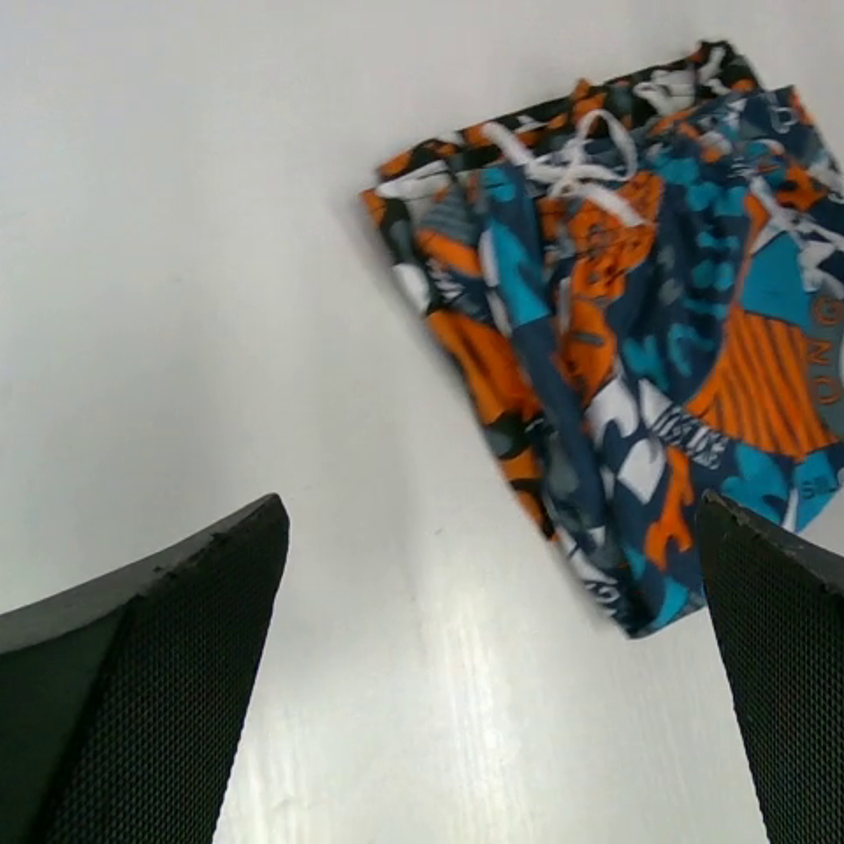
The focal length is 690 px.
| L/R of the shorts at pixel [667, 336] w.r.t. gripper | right |
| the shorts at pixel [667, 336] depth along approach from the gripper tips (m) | 0.19 |
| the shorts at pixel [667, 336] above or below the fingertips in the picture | above |
